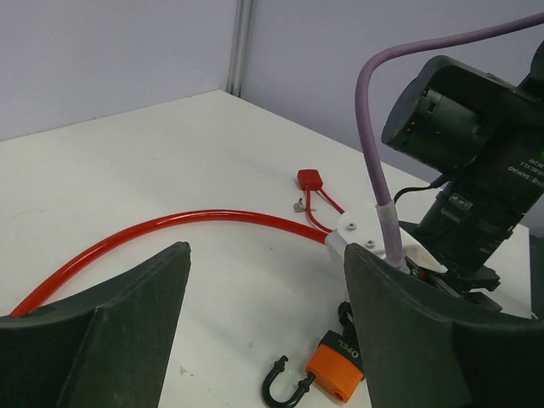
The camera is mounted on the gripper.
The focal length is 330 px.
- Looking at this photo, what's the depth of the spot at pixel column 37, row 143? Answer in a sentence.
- The camera sees the spot at pixel column 37, row 143 at a depth of 47.7 cm.
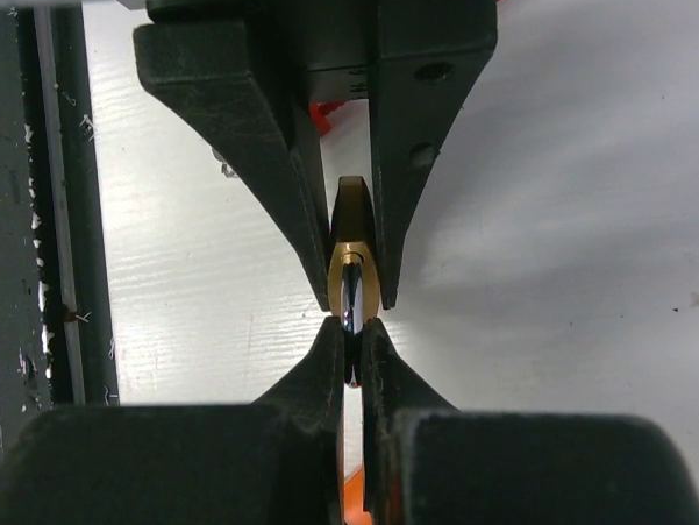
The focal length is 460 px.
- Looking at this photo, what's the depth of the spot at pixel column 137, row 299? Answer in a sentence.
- The camera sees the spot at pixel column 137, row 299 at a depth of 23.5 cm.
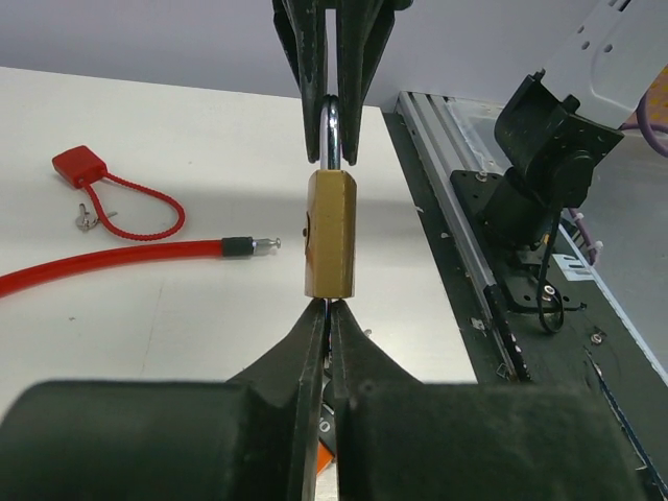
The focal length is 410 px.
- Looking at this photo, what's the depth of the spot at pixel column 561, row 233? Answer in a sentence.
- The camera sees the spot at pixel column 561, row 233 at a depth of 45.0 cm.
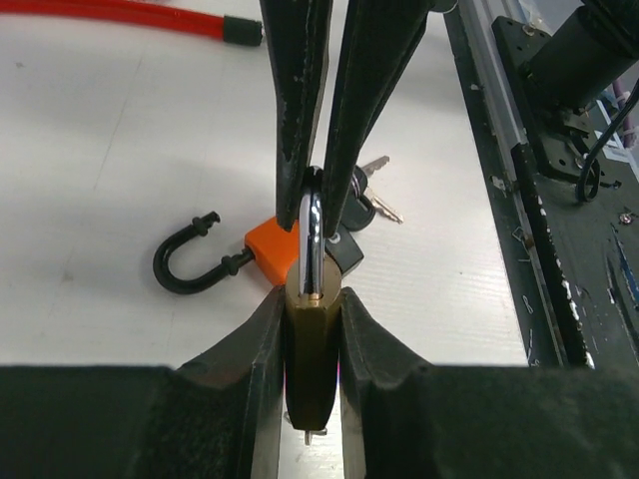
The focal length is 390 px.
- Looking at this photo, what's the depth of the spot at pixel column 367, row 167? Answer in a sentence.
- The camera sees the spot at pixel column 367, row 167 at a depth of 24.6 cm.
